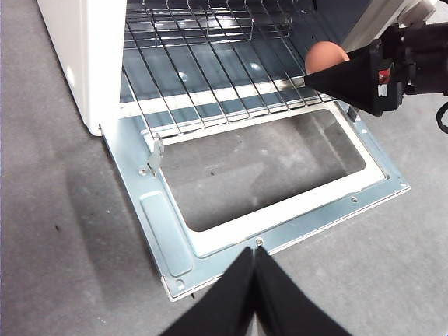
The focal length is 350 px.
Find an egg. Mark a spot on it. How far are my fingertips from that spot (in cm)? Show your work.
Where the fingertips would meet: pixel (257, 255), depth ≈ 12.3 cm
Egg: pixel (325, 54), depth ≈ 38.2 cm
Ahead = object depth − fingertip depth = 38.2 − 12.3 = 25.9 cm
Right of the fingertips ≈ 7.5 cm
Down from the fingertips ≈ -15.6 cm
Distance = √(ahead² + right² + down²) = √(25.9² + 7.5² + (-15.6)²) = 31.2 cm
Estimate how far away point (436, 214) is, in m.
0.466
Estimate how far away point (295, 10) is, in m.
0.485
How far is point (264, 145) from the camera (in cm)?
42.0
